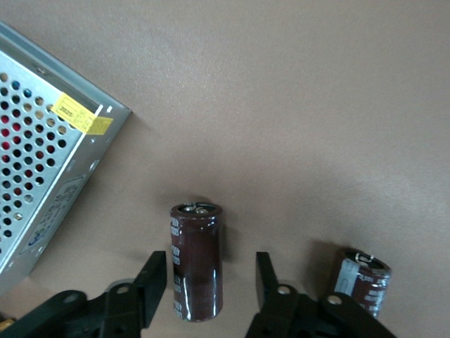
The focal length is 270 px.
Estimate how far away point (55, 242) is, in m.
0.173
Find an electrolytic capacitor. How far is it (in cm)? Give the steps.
Pixel: (195, 261)
Endpoints: (195, 202), (197, 322)
Size in the image = sqrt((197 - 195)**2 + (322 - 202)**2) = 120 px
Real size ~ 6.5 cm
Distance from the camera = focal length * real size / size in the image = 270 * 6.5 / 120 = 14.6 cm
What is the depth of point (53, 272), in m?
0.175
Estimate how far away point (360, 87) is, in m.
0.159
